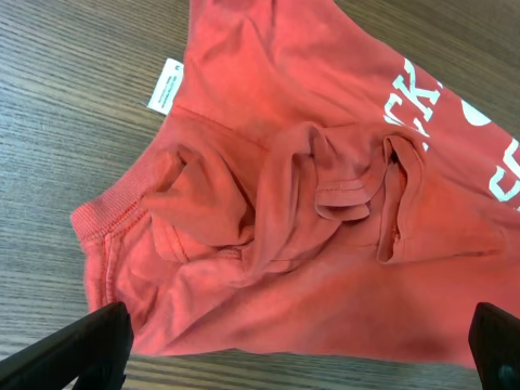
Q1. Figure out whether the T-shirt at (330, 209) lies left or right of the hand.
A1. right

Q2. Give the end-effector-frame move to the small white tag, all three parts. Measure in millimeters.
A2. left by 84 millimetres, up by 30 millimetres, forward by 137 millimetres

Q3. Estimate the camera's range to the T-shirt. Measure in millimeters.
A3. 217 millimetres

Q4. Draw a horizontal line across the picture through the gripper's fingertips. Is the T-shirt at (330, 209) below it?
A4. no

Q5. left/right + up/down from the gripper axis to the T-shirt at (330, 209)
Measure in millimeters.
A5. right by 17 millimetres, down by 31 millimetres

